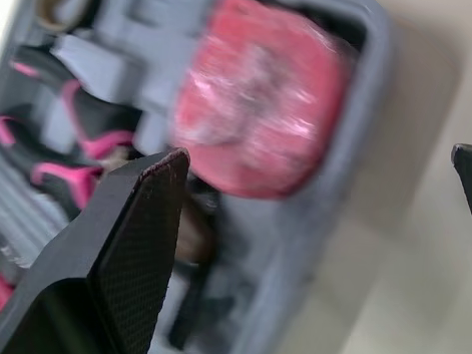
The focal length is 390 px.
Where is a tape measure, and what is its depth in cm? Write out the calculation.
Location: (257, 92)
Opposite edges: (223, 192), (296, 13)
Apparent size = √((296 - 223)² + (192 - 13)²) = 193 px
True size ≈ 5.7 cm
Distance from the camera = focal length · true size / apparent size = 390 · 5.7 / 193 = 11.5 cm
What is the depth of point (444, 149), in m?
0.100
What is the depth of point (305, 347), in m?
0.112
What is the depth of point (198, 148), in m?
0.125
